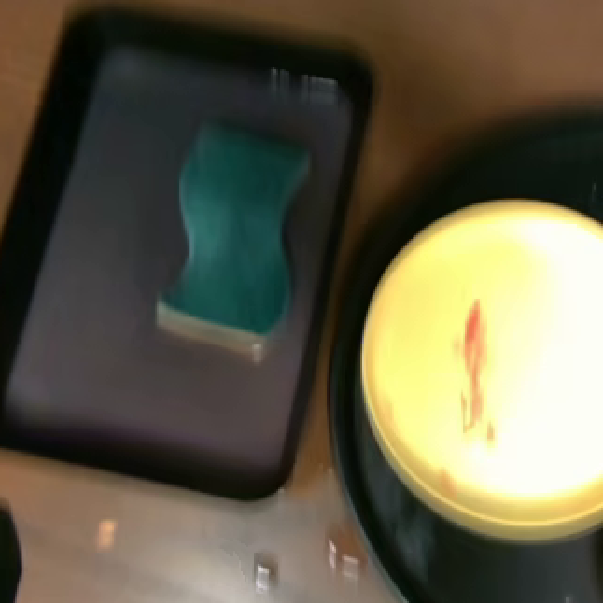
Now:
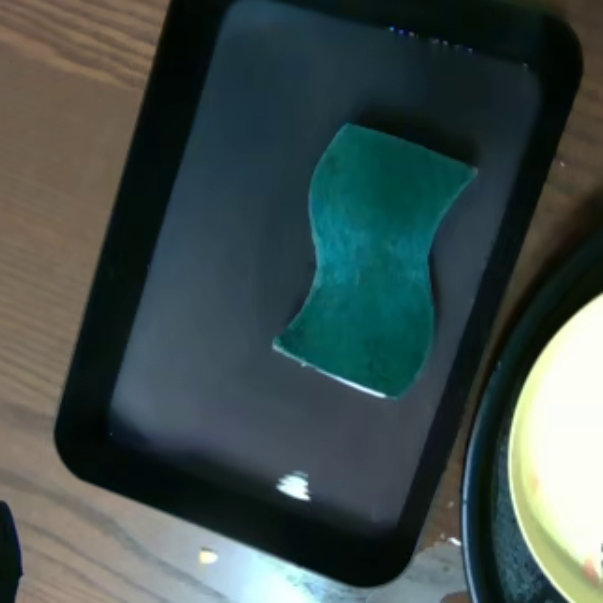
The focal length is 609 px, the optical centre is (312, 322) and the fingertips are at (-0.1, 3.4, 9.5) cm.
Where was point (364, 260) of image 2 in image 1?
[228, 231]
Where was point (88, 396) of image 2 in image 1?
out of view
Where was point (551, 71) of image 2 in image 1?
[356, 91]
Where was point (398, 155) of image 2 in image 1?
[248, 150]
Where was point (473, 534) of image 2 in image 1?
[345, 464]
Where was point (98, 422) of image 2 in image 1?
out of view
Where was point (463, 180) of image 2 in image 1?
[301, 166]
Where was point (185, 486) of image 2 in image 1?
[83, 450]
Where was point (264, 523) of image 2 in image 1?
[158, 467]
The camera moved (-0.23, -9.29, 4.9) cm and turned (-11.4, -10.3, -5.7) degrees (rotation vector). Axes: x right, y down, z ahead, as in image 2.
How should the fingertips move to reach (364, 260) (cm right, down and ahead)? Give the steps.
In image 1: (228, 231)
Lens distortion: small
With the camera's turn undone = (228, 231) rotated by (11.4, 10.3, 5.7) degrees = (353, 100)
Shift in y = 100 - 260 = -160 px
Pixels from centre = 100 - 322 = -222 px
Depth = (focal length * move down - pixels from centre * move ahead) / shift = (609 * (-9.29) - (-222) * 4.9) / (-160) = (-5657.61 - (-1087.8)) / (-160) = -4569.81 / (-160) = 28.6 cm
Right of the camera = (x - centre x) * depth / focal length = (364 - 312) * 28.6 / 609 = 2.4 cm
Down from the camera = (y - centre y) * depth / focal length = (260 - 322) * 28.6 / 609 = -2.9 cm
From the fingertips = (right, down, depth) - fingertips = (2.4, -2.9, 28.6) - (-0.1, 3.4, 9.5) = (2.5, -6.3, 19.1) cm
Between the fingers? no
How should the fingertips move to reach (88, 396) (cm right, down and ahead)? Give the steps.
In image 1: out of view, so can't triangulate
Estimated depth ~ 31.9 cm
Right of the camera = (x - centre x) * depth / focal length = (88 - 312) * 31.9 / 609 = -11.7 cm
Down from the camera = (y - centre y) * depth / focal length = (396 - 322) * 31.9 / 609 = 3.9 cm
From the fingertips = (right, down, depth) - fingertips = (-11.7, 3.9, 31.9) - (-0.1, 3.4, 9.5) = (-11.6, 0.5, 22.4) cm
Between the fingers? no
